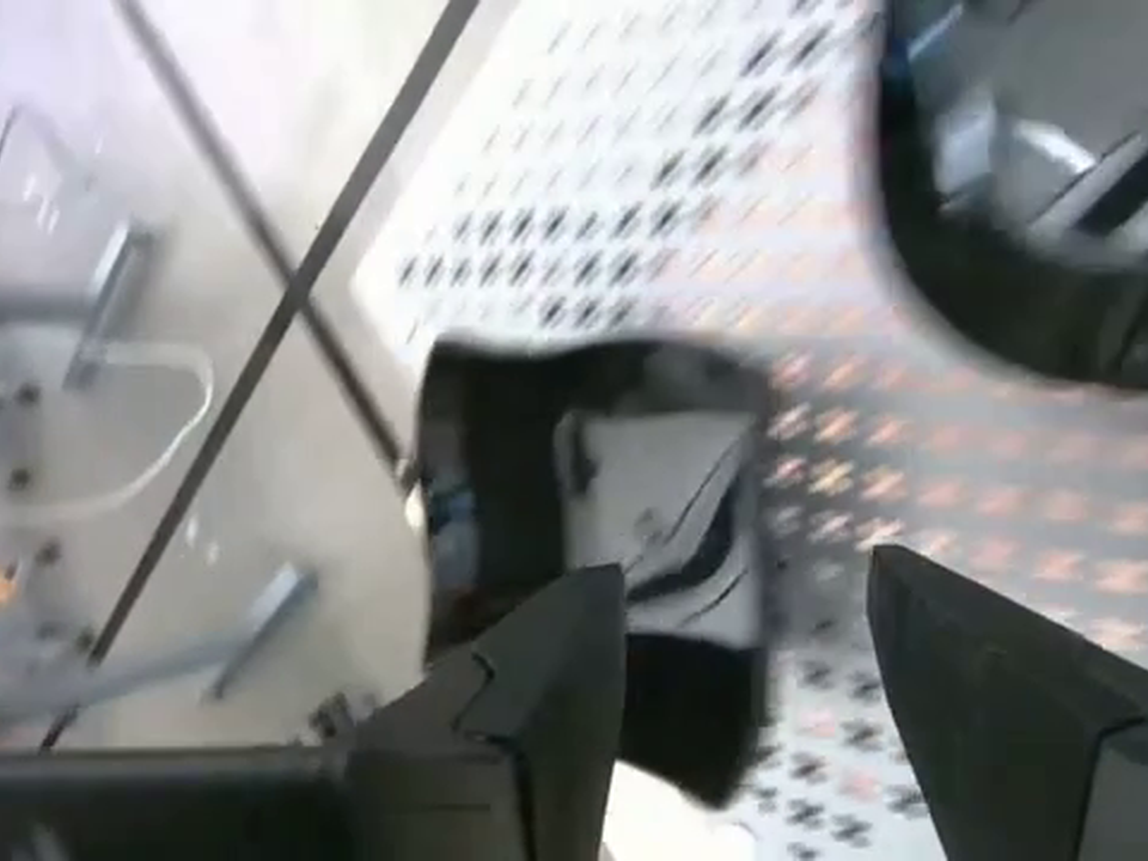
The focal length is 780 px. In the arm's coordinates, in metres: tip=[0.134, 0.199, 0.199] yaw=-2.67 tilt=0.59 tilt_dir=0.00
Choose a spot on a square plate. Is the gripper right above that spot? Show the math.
Square plate: pixel (615, 479)
Where the gripper would land: (879, 499)
Error right in the picture ≈ -0.063 m
Error up in the picture ≈ 0.000 m
Picture right, in the arm's axes = (cos(yaw), sin(yaw)) = (cos(-2.67), sin(-2.67)) = (-0.891, -0.454)
Picture up, in the arm's axes = (-sin(yaw), cos(yaw)) = (0.454, -0.891)
Move = error right · picture right + error up · picture up = -0.063 · (-0.891, -0.454) + 0.000 · (0.454, -0.891) = (0.056, 0.029) m
Goal = tip + move = (0.134, 0.199) + (0.056, 0.029) = (0.190, 0.228) m
Length of the move = √(0.056² + 0.029²) = 0.063 m
Lined up (within 0.02 m)? 0.063 ≥ 0.02, so no
